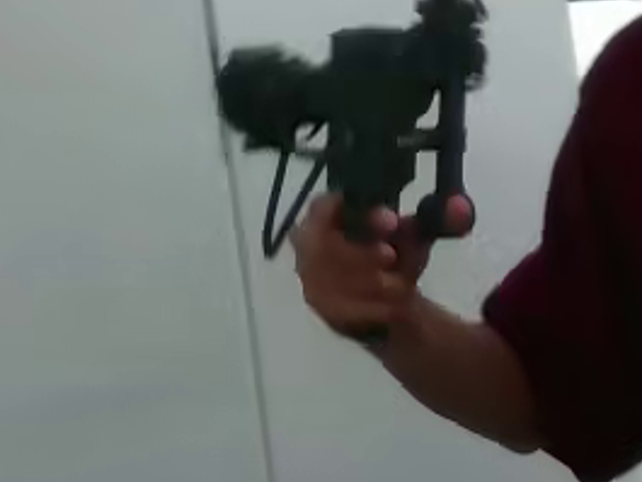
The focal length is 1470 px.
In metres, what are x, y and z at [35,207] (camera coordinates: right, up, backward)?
(-0.277, 0.034, -1.421)

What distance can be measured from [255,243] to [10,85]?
28.7 cm

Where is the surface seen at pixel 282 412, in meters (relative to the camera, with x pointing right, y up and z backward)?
(-0.037, -0.170, -1.452)

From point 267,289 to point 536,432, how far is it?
48.6 centimetres

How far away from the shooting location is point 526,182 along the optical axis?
5.176 ft

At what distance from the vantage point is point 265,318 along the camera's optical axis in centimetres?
146.5

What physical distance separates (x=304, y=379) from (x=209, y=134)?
26.3 centimetres

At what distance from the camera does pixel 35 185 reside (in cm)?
142.6

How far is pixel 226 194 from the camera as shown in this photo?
1.477 m

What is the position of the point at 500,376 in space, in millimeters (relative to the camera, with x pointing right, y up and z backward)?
(120, -92, -1010)

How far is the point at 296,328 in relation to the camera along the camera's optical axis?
4.830 feet

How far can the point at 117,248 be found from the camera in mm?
1434

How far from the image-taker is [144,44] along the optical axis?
1484 mm

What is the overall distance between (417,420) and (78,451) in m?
0.345

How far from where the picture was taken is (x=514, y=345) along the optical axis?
1.021m

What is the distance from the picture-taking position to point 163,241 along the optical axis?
4.752 feet
